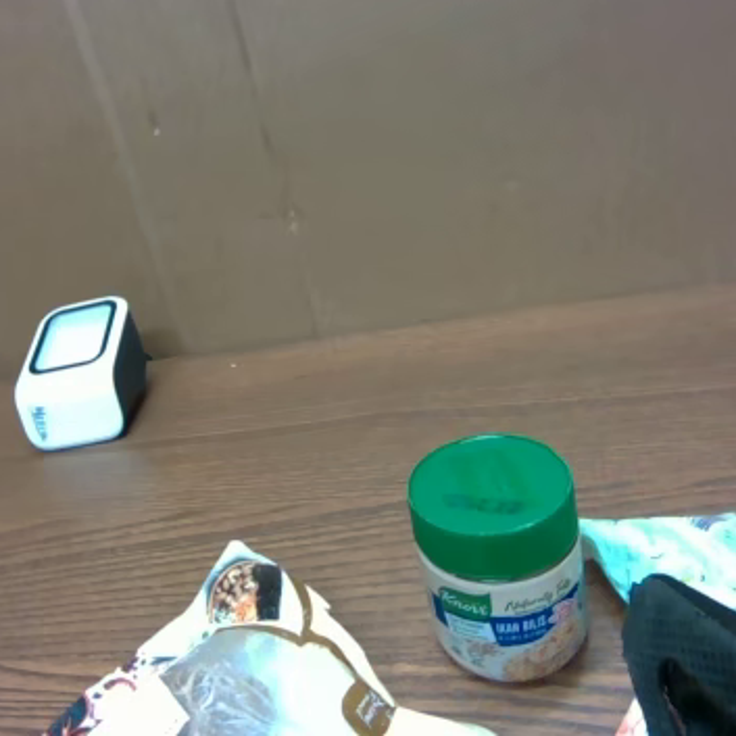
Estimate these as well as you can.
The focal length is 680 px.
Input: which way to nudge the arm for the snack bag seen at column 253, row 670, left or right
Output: Left, that's it.
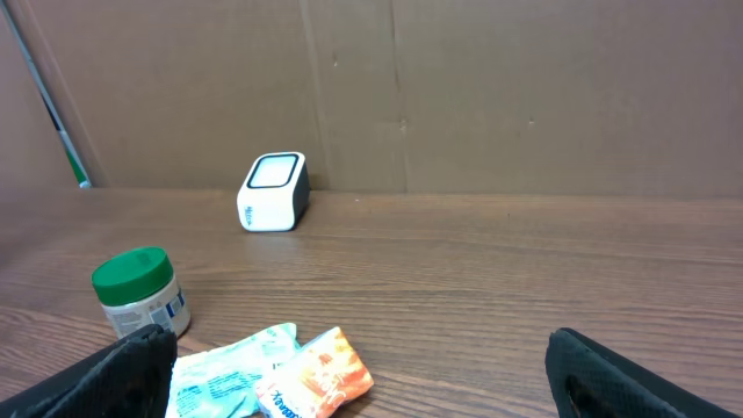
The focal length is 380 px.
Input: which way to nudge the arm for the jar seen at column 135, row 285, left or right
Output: Left, that's it.
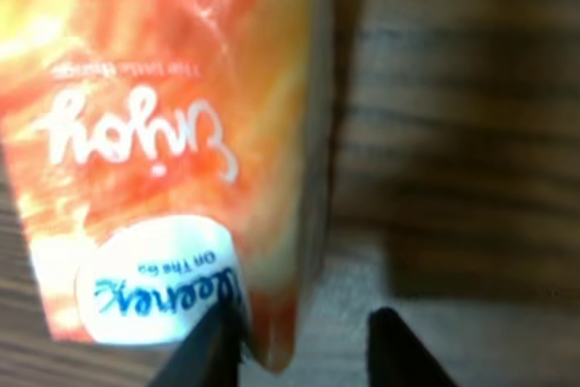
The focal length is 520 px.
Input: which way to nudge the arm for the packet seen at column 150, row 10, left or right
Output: Left, that's it.
